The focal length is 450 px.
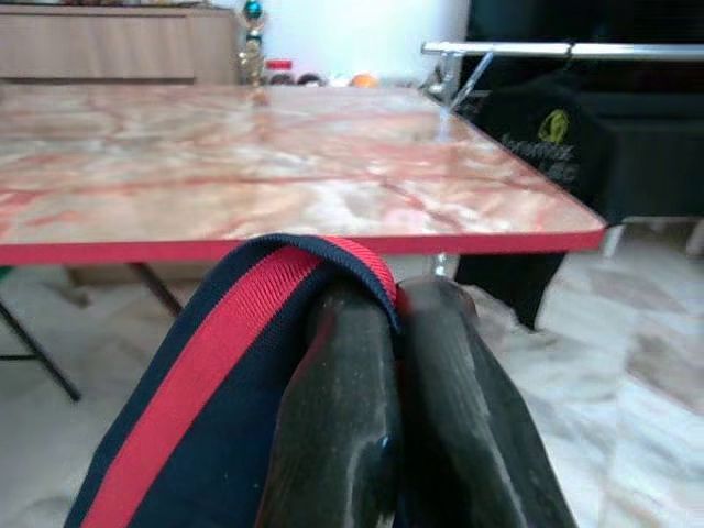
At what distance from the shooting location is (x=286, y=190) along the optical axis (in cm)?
41.0

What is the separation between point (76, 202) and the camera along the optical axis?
386 millimetres

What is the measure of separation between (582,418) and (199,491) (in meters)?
1.229

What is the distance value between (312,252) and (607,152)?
978 mm

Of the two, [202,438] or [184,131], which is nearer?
[202,438]

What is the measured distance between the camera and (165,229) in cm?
34.0

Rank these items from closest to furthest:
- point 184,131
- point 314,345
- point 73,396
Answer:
point 314,345, point 184,131, point 73,396

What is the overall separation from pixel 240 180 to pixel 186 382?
35.9 centimetres

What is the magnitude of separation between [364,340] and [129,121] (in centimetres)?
74.5

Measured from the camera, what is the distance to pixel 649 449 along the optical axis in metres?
1.041

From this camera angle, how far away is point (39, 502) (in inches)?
34.62

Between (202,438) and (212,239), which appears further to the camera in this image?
(212,239)

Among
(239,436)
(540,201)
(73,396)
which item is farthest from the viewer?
(73,396)

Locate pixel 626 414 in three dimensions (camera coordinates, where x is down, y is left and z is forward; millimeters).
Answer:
(378, -688, 1136)

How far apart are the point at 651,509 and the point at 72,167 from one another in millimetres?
1171

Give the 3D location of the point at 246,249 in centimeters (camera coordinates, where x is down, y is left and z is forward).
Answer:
(-0.4, 2.4, 9.8)

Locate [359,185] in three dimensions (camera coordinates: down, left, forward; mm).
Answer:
(-77, -2, 425)

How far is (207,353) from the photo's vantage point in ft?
0.324

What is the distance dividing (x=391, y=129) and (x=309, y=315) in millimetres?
596

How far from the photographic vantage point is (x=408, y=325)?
0.251 feet

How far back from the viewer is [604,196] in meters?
0.913

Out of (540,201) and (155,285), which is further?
(155,285)

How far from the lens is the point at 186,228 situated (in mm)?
339
